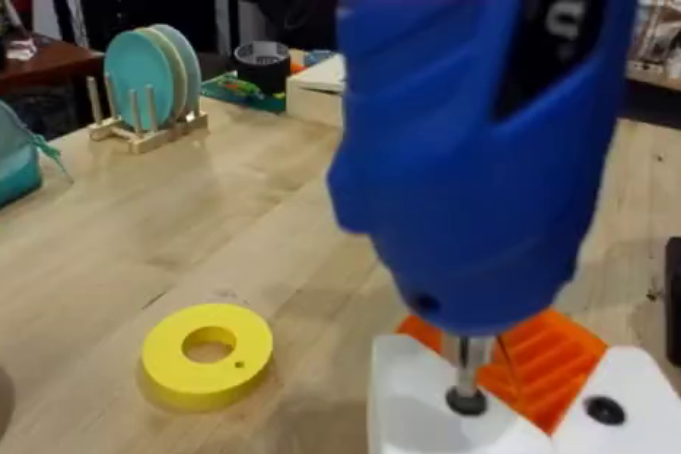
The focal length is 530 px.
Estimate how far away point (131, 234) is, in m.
0.506
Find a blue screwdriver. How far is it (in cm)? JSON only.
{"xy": [486, 148], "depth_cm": 9.2}
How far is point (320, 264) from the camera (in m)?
0.480
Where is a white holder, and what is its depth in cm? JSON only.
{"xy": [473, 438], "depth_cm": 10.6}
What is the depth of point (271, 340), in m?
0.376
